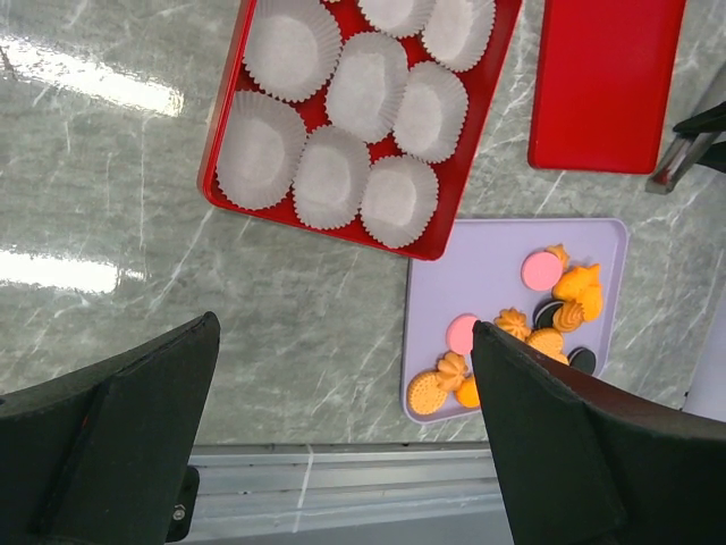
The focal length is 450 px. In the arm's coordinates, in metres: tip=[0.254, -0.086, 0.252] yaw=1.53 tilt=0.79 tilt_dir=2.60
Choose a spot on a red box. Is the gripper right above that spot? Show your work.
Red box: at (480, 80)
Where the gripper would land: (228, 239)
Error right in the image ≈ 0.211 m
Error up in the image ≈ 0.134 m
Image right, in the arm's axes = (cos(yaw), sin(yaw)) = (cos(1.53), sin(1.53)) = (0.041, 0.999)
Image up, in the arm's axes = (-sin(yaw), cos(yaw)) = (-0.999, 0.041)
Move = error right × image right + error up × image up = 0.211 × (0.041, 0.999) + 0.134 × (-0.999, 0.041) = (-0.125, 0.216) m
Target = tip + move = (0.254, -0.086) + (-0.125, 0.216) = (0.129, 0.130) m
Length of the move = √((-0.125)² + 0.216²) = 0.250 m
Lined up (within 0.02 m)? 0.250 ≥ 0.02, so no
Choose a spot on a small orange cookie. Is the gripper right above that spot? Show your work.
Small orange cookie: at (427, 397)
Where the gripper would land: (228, 239)
Error right in the image ≈ 0.192 m
Error up in the image ≈ -0.175 m
Image right, in the arm's axes = (cos(yaw), sin(yaw)) = (cos(1.53), sin(1.53)) = (0.041, 0.999)
Image up, in the arm's axes = (-sin(yaw), cos(yaw)) = (-0.999, 0.041)
Move = error right × image right + error up × image up = 0.192 × (0.041, 0.999) + (-0.175) × (-0.999, 0.041) = (0.183, 0.185) m
Target = tip + move = (0.254, -0.086) + (0.183, 0.185) = (0.437, 0.099) m
Length of the move = √(0.183² + 0.185²) = 0.260 m
Lined up (within 0.02 m)? 0.260 ≥ 0.02, so no
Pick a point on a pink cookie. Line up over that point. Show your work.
Pink cookie: at (542, 266)
Where the gripper would land: (228, 239)
Error right in the image ≈ 0.334 m
Error up in the image ≈ -0.043 m
Image right, in the arm's axes = (cos(yaw), sin(yaw)) = (cos(1.53), sin(1.53)) = (0.041, 0.999)
Image up, in the arm's axes = (-sin(yaw), cos(yaw)) = (-0.999, 0.041)
Move = error right × image right + error up × image up = 0.334 × (0.041, 0.999) + (-0.043) × (-0.999, 0.041) = (0.057, 0.332) m
Target = tip + move = (0.254, -0.086) + (0.057, 0.332) = (0.311, 0.246) m
Length of the move = √(0.057² + 0.332²) = 0.337 m
Lined up before moving (within 0.02 m)? 0.337 ≥ 0.02, so no
